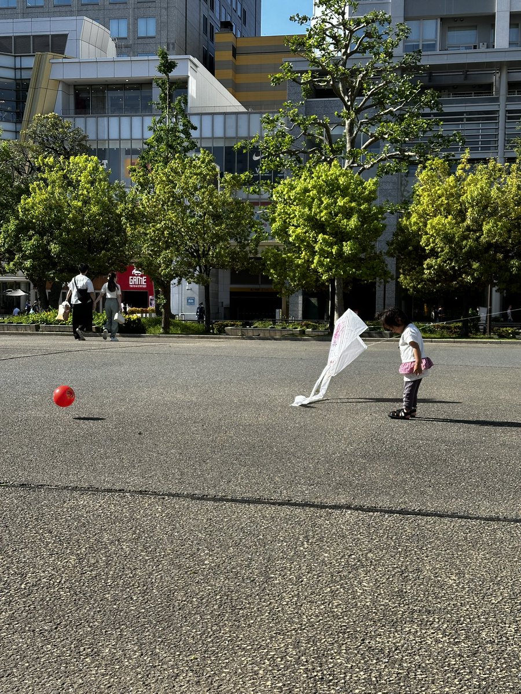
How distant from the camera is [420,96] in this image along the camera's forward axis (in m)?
35.8

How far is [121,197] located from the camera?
40656 millimetres

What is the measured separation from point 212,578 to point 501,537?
1.65m

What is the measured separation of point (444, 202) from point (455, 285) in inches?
173

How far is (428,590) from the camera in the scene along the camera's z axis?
3.13 meters

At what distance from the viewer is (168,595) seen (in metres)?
3.03

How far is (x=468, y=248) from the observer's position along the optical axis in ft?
111

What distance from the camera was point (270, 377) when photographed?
1228cm

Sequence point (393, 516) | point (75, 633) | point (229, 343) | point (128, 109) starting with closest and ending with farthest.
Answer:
1. point (75, 633)
2. point (393, 516)
3. point (229, 343)
4. point (128, 109)

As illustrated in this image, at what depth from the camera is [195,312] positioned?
54938mm

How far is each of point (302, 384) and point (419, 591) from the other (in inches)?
323

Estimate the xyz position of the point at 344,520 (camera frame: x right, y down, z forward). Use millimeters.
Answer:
(483, 997, 4137)

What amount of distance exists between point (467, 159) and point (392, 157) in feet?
41.7

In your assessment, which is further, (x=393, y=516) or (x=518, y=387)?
(x=518, y=387)

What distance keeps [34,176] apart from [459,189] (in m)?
25.2

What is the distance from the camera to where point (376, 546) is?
12.1 feet

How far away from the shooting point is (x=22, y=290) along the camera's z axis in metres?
59.2

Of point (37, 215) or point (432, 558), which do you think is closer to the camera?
point (432, 558)

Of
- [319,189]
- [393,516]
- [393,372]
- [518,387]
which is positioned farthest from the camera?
[319,189]

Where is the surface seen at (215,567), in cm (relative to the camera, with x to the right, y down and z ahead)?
(-21, 103, 337)

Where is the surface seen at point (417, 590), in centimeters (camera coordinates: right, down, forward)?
(68, 105, 312)

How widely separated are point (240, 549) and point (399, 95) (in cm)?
3373

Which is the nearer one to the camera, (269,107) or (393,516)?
(393,516)
